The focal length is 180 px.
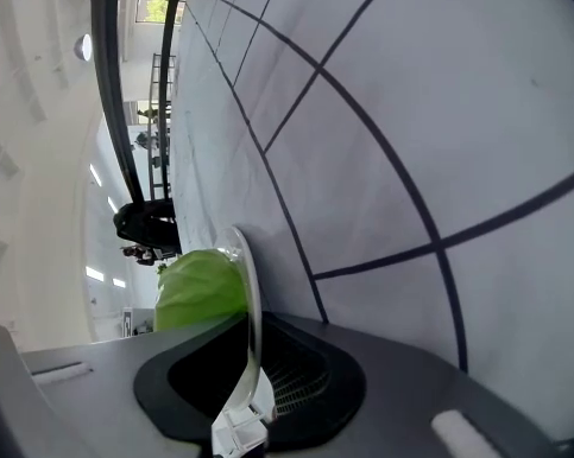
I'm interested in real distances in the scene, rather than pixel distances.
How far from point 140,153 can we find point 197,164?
4.683m

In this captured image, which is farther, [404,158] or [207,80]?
[207,80]

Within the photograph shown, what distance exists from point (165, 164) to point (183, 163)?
2.336 ft

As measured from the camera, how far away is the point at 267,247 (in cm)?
10.5

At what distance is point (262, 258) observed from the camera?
0.116 m

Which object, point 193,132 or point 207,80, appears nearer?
point 207,80

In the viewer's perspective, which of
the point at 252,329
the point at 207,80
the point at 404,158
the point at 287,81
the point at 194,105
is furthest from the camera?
the point at 194,105

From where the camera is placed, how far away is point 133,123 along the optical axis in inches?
118.21

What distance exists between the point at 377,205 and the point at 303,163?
0.034 meters

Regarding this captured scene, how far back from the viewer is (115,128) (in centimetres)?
46.6

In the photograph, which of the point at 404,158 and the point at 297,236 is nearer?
the point at 404,158

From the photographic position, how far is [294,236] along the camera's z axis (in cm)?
8.4

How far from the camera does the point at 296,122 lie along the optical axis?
2.69 inches

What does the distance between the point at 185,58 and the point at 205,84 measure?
0.186 meters

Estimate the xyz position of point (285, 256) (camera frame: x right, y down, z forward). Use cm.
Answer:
(0.0, 1.4, 9.2)

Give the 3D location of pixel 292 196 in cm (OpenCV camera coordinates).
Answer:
(0.3, -1.4, 8.0)

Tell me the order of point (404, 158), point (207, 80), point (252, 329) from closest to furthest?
point (404, 158), point (252, 329), point (207, 80)

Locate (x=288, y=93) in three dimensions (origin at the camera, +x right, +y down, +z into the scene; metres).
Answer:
(0.003, -0.059, 0.067)

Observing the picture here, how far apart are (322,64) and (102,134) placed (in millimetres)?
5474

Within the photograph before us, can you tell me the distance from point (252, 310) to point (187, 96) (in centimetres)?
34.0

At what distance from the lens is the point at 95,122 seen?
1993 mm

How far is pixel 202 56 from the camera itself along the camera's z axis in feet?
0.475

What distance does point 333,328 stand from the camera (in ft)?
0.256
